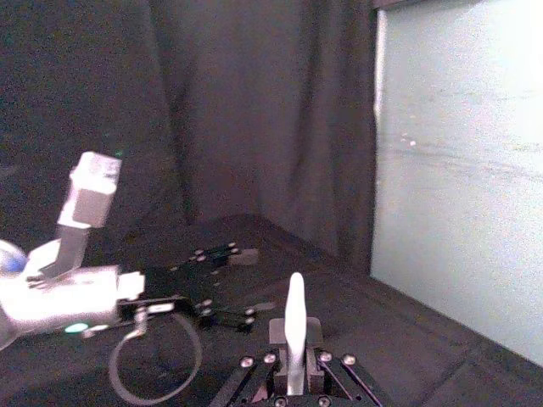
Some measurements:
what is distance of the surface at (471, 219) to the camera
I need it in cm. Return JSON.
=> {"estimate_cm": 69.7}
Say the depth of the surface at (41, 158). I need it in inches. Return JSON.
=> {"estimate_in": 25.4}
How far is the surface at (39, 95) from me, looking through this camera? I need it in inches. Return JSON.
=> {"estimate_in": 24.1}
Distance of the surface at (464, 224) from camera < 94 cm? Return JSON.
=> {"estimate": true}
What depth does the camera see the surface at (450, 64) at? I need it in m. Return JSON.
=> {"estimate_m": 0.668}
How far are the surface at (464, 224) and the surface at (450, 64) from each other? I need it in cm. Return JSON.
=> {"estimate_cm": 33.3}
